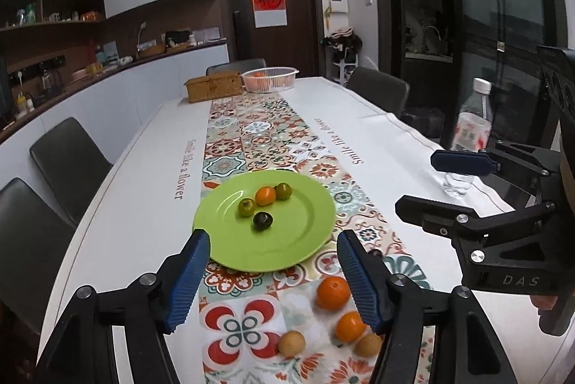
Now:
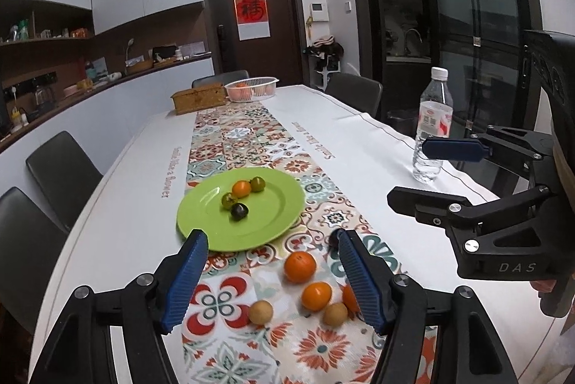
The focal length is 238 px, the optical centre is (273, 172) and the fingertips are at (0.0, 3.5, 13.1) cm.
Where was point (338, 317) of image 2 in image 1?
[373, 349]
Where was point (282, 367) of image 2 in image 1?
out of view
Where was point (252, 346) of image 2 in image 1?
[280, 377]
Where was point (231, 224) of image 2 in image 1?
[254, 235]
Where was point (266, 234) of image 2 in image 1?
[295, 253]
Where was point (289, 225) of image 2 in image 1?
[321, 243]
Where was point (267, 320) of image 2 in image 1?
[298, 352]
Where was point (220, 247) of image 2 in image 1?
[243, 264]
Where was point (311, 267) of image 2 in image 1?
[346, 294]
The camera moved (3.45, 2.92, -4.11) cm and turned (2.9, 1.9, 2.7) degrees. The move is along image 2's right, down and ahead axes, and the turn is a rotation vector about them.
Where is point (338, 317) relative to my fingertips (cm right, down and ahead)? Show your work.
Same point in image 1: (373, 349)
Lens distortion: too large to triangulate
Estimated depth ≈ 20.5 cm
Right of the camera ≈ 6.7 cm
Down from the camera ≈ 15.0 cm
From the fingertips = (right, down, depth) - fingertips = (6.7, 15.0, 20.5) - (0.0, 3.5, 13.1) = (6.7, 11.5, 7.4) cm
Would the fingertips close on that exact spot? no
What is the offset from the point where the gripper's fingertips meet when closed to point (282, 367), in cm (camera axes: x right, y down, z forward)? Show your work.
Same point in image 1: out of view, so can't triangulate
Estimated depth ≈ 18.0 cm
Right of the camera ≈ 0.9 cm
Down from the camera ≈ 19.7 cm
From the fingertips = (right, down, depth) - fingertips = (0.9, 19.7, 18.0) - (0.0, 3.5, 13.1) = (0.9, 16.2, 4.9) cm
Would the fingertips close on that exact spot? no
